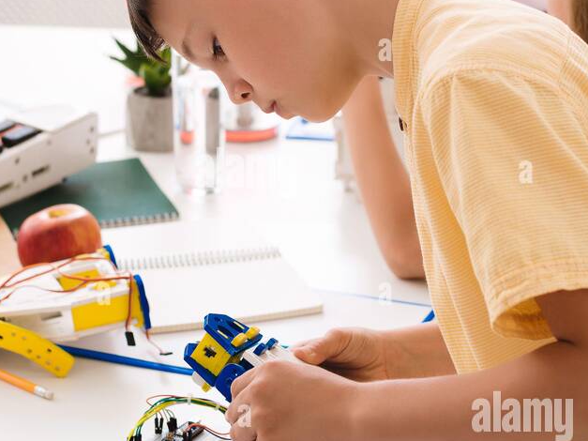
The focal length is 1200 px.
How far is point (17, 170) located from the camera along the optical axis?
150cm

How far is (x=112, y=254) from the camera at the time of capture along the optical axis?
122cm

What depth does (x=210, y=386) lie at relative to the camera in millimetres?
973

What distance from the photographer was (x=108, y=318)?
1143mm

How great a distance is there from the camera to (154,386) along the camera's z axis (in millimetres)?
1092

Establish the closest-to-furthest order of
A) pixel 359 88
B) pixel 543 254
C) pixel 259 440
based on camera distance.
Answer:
1. pixel 543 254
2. pixel 259 440
3. pixel 359 88

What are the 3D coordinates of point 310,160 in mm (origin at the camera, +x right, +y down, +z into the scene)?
(24, -86, 1730)

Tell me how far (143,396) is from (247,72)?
1.01 ft

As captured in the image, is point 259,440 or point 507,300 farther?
point 259,440

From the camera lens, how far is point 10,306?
44.1 inches

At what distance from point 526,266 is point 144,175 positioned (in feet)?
3.15

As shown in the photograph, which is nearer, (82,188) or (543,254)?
(543,254)

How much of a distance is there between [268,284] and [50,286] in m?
0.25

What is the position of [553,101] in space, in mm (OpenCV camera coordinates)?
(169, -77, 788)

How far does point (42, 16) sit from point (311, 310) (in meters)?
2.65

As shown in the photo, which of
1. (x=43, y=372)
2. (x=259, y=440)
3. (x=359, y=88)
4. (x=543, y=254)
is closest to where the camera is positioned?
(x=543, y=254)

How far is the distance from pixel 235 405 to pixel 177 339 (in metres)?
0.29

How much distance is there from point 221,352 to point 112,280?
0.83 ft

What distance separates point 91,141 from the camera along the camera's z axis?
161 cm

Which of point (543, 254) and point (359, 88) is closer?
point (543, 254)

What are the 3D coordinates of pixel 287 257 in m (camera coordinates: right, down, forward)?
(-0.01, 0.04, 1.39)

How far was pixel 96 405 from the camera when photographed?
1.05m

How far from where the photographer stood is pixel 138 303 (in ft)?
3.82
